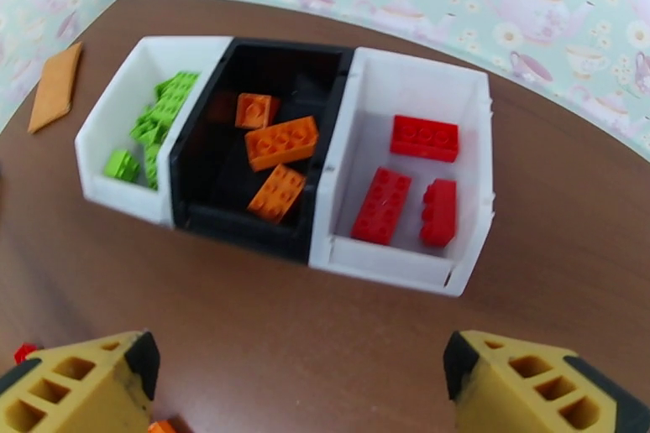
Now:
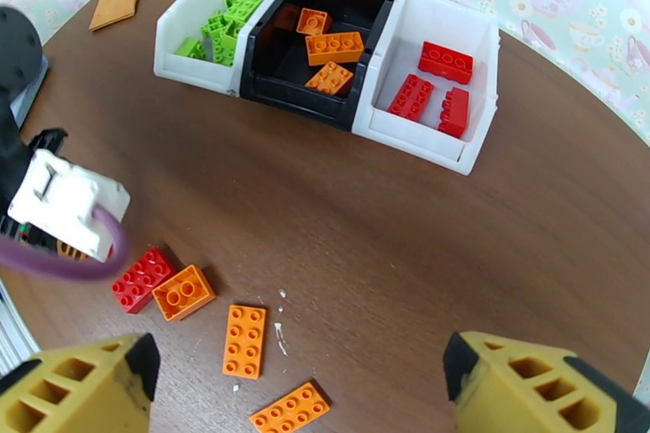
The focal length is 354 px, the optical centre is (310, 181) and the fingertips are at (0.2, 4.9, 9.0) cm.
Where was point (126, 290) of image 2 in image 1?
out of view
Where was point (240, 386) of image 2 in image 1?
out of view
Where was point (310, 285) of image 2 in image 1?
out of view
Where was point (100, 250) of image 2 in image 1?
out of view
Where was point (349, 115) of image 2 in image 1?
[303, 249]
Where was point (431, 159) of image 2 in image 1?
[411, 287]
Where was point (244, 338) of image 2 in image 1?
out of view
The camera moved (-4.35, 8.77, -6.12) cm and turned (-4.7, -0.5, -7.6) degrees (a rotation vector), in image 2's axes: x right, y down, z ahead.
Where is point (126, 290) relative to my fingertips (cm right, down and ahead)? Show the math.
Match in image 1: out of view, so can't triangulate
Depth ~ 28.1 cm
Right of the camera ~ -17.1 cm
Down from the camera ~ 10.1 cm
Offset = (right, down, depth) - fingertips = (-17.1, 10.1, 28.1) - (0.2, 4.9, 9.0) = (-17.3, 5.2, 19.1) cm
Between the fingers? no
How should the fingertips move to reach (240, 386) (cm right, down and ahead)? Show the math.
Match in image 1: out of view, so can't triangulate
Depth ~ 26.4 cm
Right of the camera ~ -6.1 cm
Down from the camera ~ 17.9 cm
Offset = (right, down, depth) - fingertips = (-6.1, 17.9, 26.4) - (0.2, 4.9, 9.0) = (-6.3, 13.0, 17.4) cm
Between the fingers? no
